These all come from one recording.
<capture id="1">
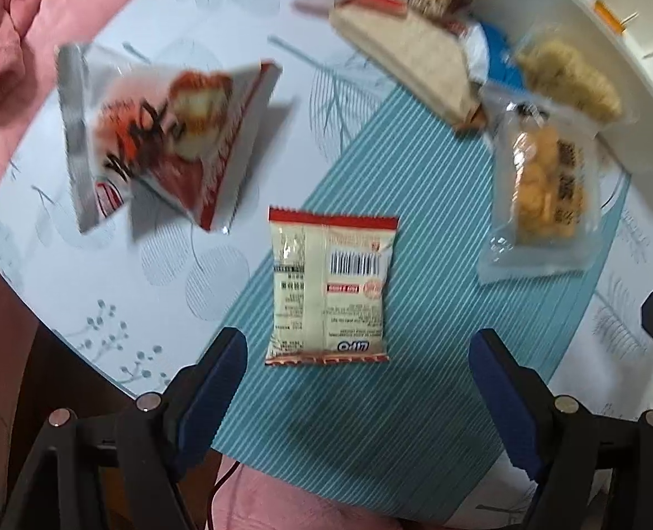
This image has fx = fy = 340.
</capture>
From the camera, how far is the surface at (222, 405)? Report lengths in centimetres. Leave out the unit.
9.2
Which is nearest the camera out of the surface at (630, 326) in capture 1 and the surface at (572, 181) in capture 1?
surface at (572, 181) in capture 1
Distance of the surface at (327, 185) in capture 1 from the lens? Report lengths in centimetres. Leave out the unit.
19.2
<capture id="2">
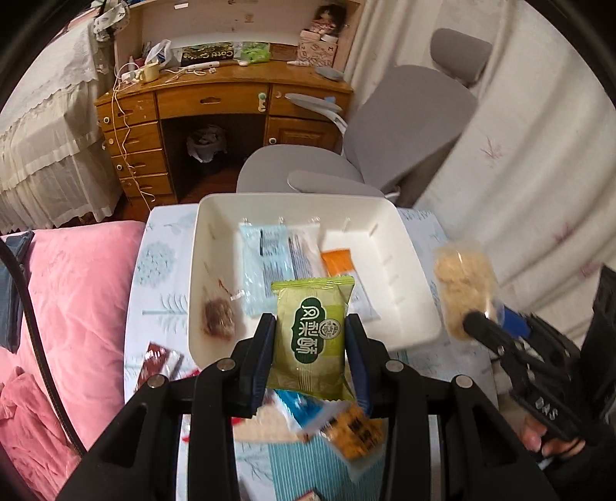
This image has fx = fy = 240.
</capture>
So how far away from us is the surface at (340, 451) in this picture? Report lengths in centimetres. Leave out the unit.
22.2
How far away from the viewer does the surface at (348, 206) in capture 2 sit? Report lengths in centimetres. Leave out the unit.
38.7
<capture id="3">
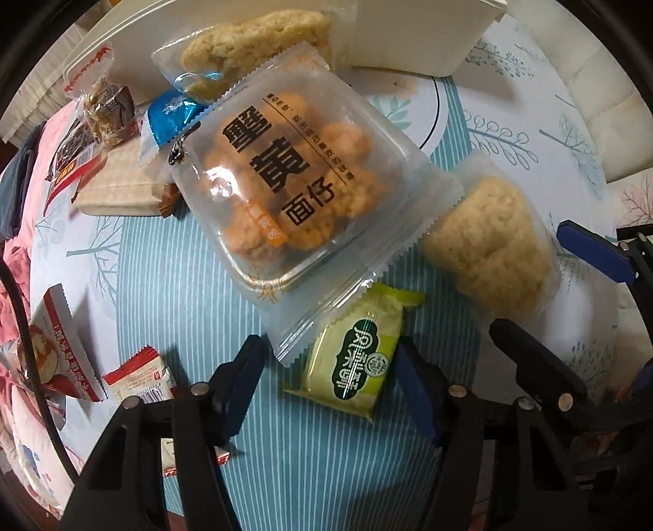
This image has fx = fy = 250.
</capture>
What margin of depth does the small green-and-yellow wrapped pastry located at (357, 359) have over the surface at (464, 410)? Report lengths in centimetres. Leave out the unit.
4.3
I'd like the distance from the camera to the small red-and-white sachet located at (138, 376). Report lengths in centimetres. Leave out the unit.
11.0
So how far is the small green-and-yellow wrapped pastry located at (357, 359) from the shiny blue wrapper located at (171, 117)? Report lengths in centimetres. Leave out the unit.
15.9
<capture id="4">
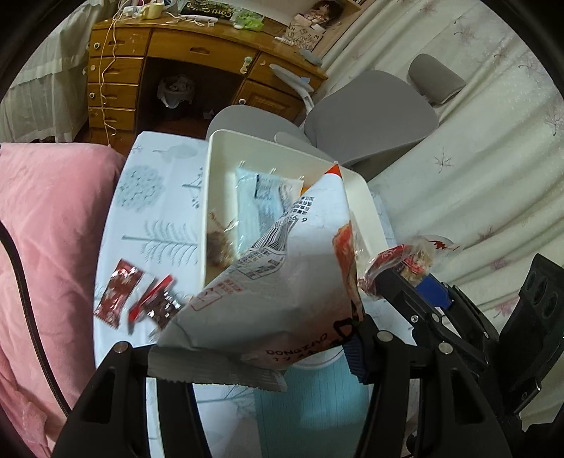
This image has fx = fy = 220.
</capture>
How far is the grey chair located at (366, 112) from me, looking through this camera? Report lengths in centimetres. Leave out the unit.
62.5
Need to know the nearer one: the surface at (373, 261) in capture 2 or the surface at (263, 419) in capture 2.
surface at (263, 419) in capture 2
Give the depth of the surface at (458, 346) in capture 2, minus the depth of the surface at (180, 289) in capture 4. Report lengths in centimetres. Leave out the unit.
10.7
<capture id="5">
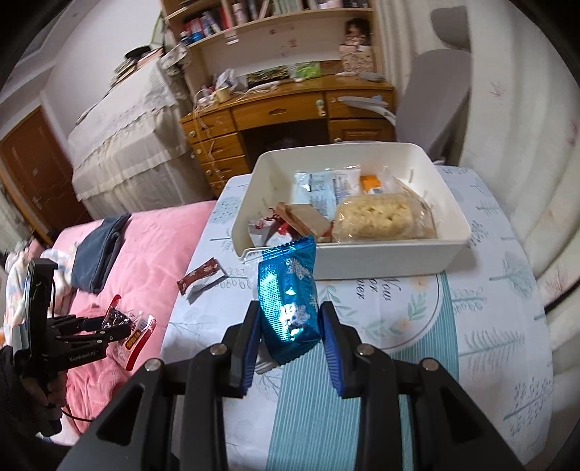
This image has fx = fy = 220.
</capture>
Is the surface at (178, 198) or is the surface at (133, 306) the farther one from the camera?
surface at (178, 198)
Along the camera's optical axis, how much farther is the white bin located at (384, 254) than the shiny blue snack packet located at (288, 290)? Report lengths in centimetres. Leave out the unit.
12.6
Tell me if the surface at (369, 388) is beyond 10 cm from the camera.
No.
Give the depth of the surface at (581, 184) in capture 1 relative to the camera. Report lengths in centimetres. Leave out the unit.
16.8
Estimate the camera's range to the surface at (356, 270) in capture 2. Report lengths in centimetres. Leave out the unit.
40.0
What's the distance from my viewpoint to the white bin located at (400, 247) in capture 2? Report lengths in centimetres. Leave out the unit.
36.8
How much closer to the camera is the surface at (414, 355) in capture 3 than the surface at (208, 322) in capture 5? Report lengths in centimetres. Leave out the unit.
20.8
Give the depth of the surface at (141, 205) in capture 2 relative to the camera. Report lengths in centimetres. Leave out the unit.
114.1
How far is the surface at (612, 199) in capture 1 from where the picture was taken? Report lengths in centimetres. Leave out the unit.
22.7
